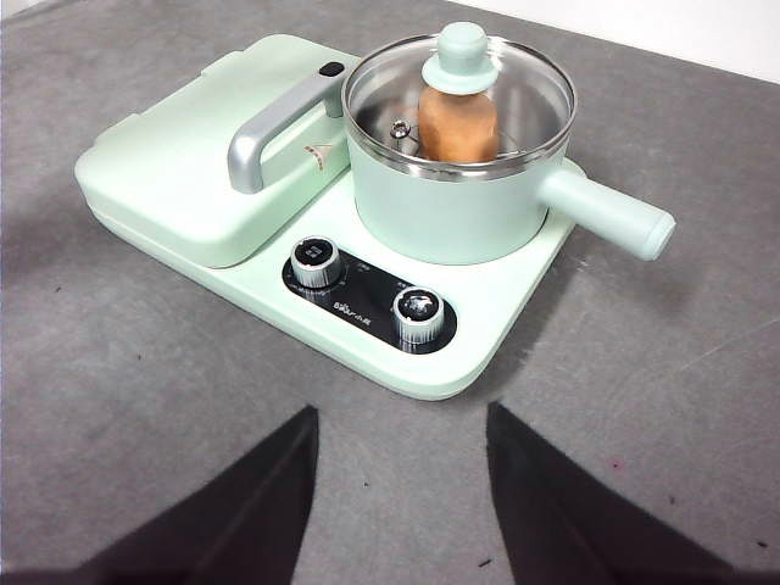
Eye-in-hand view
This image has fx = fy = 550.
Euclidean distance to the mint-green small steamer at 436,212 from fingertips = 247 millimeters
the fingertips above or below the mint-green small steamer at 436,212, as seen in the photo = below
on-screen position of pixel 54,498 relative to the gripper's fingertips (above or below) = below
